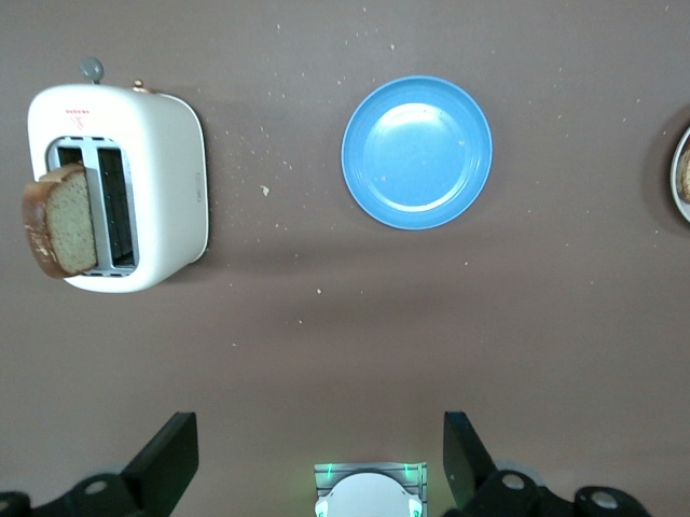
**If this photo were mirrored side-to-side, on which side of centre would the toaster be: right or left?
A. right B. left**
A

**Hit the toaster sideways toward the farthest side edge of the frame. Which way is that, left or right?
A. left B. right**
B

